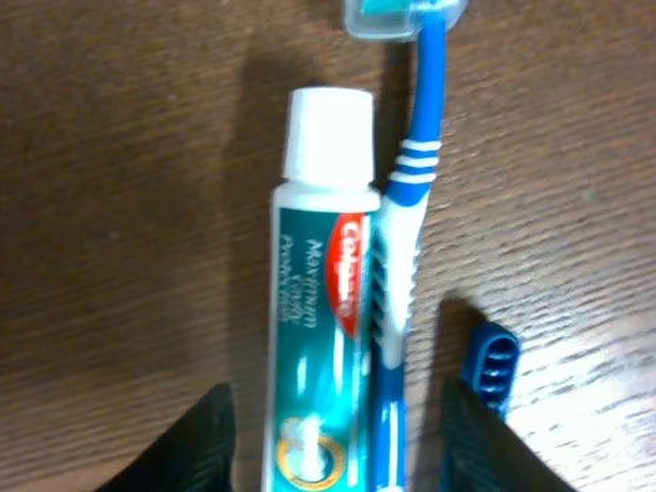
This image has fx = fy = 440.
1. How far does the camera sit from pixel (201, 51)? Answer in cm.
approx. 9.8 centimetres
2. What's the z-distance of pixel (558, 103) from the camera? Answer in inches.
approx. 4.2 inches
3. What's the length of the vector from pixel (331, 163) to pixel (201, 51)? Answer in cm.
approx. 4.2 centimetres
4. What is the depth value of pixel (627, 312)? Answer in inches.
approx. 4.7 inches
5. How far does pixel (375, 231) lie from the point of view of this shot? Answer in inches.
approx. 3.9 inches
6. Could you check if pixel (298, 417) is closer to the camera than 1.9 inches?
no
